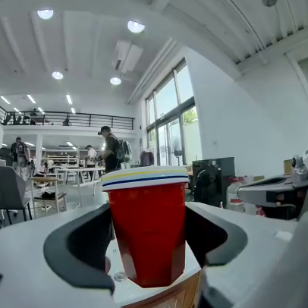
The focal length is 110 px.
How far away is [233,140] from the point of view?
201.4cm

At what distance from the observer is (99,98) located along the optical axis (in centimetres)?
592.3

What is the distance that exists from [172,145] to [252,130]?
2753 mm

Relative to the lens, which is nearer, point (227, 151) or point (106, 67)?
point (227, 151)

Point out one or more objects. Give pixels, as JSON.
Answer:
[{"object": "cup", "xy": [148, 223]}]

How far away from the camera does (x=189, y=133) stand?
3502 mm

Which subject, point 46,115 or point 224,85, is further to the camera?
point 46,115

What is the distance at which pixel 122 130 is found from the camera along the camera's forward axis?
20.403ft

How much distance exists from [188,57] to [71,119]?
20.213 ft

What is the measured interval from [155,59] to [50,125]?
18.977ft

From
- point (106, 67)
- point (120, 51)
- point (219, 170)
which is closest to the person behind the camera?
point (219, 170)

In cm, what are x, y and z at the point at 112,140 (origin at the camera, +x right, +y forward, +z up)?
(-75.2, 196.1, 24.6)

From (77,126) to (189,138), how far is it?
532.2 cm

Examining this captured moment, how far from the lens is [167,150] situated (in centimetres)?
450.7

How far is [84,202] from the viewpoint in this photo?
2.253 meters

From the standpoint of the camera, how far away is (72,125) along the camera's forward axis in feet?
16.731

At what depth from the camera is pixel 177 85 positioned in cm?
370.4

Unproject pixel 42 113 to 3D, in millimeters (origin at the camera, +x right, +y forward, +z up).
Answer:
(-5946, 4396, 2085)
